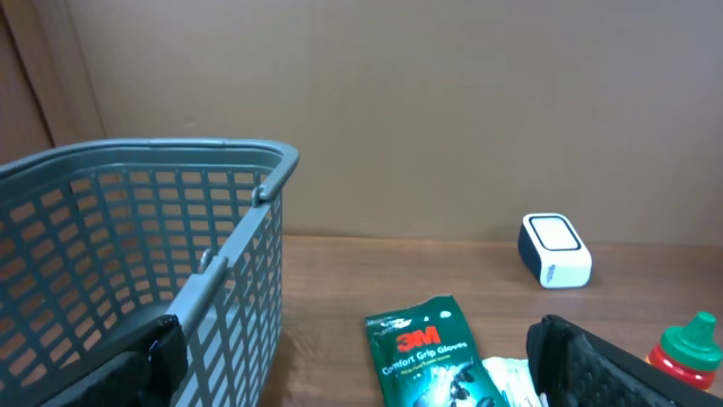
Question: I wonder if the point at <358, 115> is further away from the camera than the point at <426, 335>. True or false?
Answer: true

Question: What depth does the camera see the point at <304, 294> at? In cm, please.
Answer: about 62.4cm

Question: what depth is the point at <281, 66> at
In cm, please.
Answer: about 65.6cm

Question: Is the point at <513, 197> further away from the camera than the point at <409, 377>? True or false?
Answer: true

Question: Give me the range from the camera to the point at <436, 27>. In cm, please.
Answer: about 61.0cm

